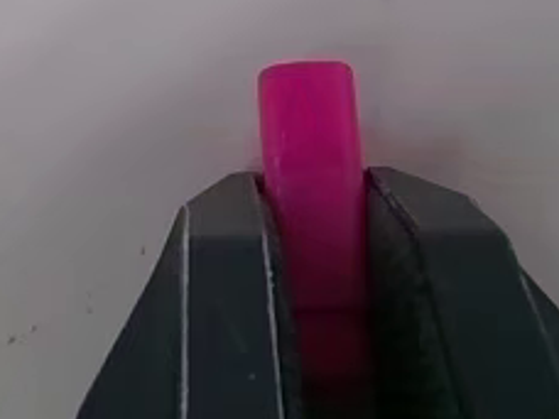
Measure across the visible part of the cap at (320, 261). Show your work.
True span ≈ 3.0 cm
Edges: (305, 63), (330, 383)
Apparent span = √((330 − 305)² + (383 − 63)²) = 321 px
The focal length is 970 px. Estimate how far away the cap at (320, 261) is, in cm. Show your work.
Distance from the camera = focal length × true span ÷ apparent span = 970 × 3.0 ÷ 321 = 9.1 cm
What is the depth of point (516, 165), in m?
0.107
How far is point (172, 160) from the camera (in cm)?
10.8
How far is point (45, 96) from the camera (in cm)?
11.1
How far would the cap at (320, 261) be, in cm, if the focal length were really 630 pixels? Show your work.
Distance from the camera = focal length × true span ÷ apparent span = 630 × 3.0 ÷ 321 = 5.9 cm
